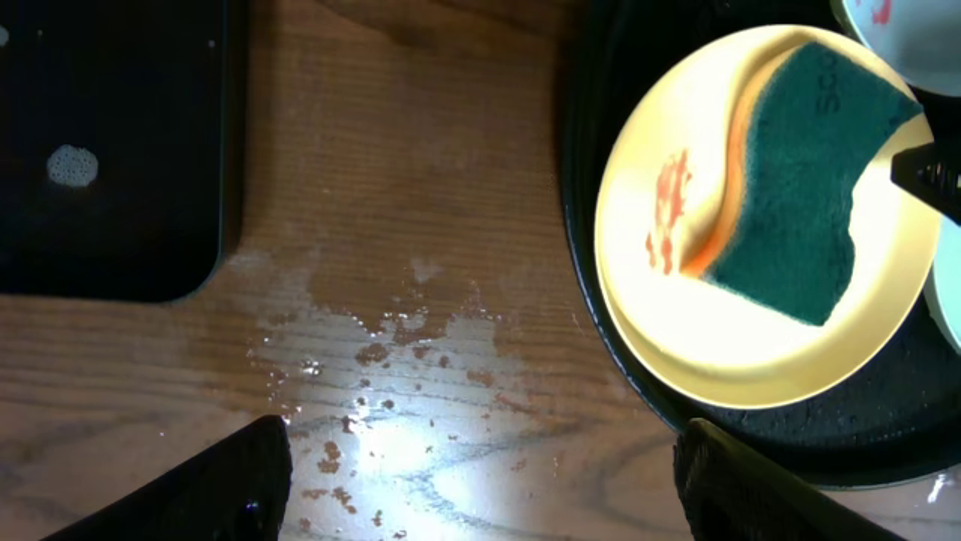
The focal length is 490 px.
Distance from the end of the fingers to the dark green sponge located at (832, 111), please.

22.2 cm.

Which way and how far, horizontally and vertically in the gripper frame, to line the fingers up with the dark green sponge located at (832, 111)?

Right 15.5 cm; up 4.1 cm.

